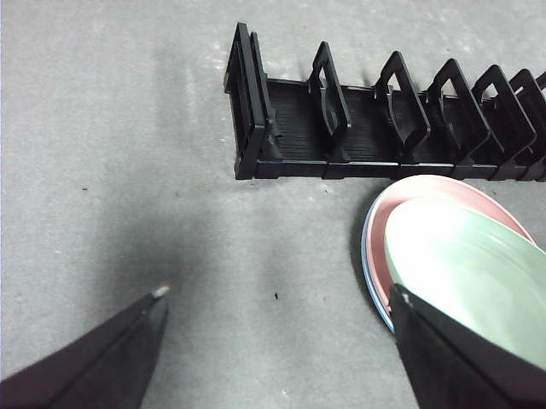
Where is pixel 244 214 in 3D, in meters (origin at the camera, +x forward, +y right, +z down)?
(0.353, -0.032, 0.009)

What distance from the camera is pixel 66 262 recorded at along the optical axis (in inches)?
11.49

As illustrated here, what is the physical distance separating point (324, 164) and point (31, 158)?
256 millimetres

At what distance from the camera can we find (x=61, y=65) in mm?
372

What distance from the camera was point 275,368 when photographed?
0.298 meters

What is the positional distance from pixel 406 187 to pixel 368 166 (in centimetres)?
4.4

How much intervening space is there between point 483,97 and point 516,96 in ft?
0.280

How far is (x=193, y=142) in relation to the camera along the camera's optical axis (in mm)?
373

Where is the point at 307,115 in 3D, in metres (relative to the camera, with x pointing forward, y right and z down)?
(0.424, 0.031, -0.098)

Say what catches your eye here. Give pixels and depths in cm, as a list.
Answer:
- black plate rack (383, 129): 44.2 cm
- green plate (469, 263): 39.8 cm

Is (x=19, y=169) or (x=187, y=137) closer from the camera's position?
(x=19, y=169)

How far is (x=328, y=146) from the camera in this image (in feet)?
1.260

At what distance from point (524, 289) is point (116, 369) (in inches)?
15.94

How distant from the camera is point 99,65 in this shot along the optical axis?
38.4 cm

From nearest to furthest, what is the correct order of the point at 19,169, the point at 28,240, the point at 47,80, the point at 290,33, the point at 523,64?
the point at 28,240
the point at 19,169
the point at 47,80
the point at 290,33
the point at 523,64

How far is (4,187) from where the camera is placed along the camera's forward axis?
12.02 inches

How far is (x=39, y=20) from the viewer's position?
0.389 meters

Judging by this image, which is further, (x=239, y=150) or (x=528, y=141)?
(x=528, y=141)
